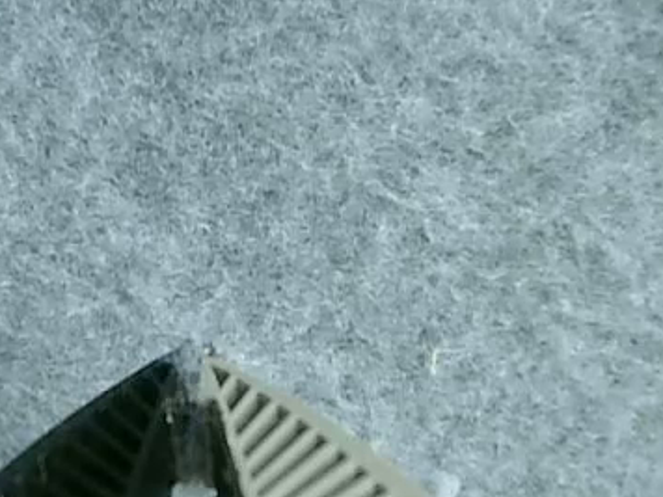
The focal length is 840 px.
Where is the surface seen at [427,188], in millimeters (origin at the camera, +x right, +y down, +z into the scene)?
(17, -10, 151)

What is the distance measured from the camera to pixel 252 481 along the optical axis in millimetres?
101

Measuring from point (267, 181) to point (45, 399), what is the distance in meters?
0.058

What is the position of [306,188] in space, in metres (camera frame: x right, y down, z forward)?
(-0.004, -0.010, 0.148)

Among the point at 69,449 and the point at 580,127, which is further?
the point at 580,127

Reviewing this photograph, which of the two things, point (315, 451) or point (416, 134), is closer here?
point (315, 451)

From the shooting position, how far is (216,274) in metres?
0.150

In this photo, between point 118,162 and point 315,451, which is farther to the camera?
point 118,162

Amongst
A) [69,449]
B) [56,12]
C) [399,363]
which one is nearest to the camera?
[69,449]

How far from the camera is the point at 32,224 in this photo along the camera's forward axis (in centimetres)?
14.5

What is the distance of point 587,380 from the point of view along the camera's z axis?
0.162 meters

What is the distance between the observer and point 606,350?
16.1 centimetres

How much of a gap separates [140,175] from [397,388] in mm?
61

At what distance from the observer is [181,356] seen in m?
0.152

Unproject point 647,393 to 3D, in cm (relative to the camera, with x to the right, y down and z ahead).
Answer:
(5.8, 2.7, 16.4)

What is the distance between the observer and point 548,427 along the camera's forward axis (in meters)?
0.164

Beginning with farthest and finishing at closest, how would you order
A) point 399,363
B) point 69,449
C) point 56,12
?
point 399,363 → point 56,12 → point 69,449

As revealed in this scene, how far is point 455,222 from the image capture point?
6.00 inches

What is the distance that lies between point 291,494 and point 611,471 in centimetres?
9.1

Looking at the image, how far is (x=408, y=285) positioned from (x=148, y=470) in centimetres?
6.3

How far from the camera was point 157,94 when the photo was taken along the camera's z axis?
0.142 meters

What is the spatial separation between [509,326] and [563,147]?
0.033 metres

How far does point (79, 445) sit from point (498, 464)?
88 millimetres
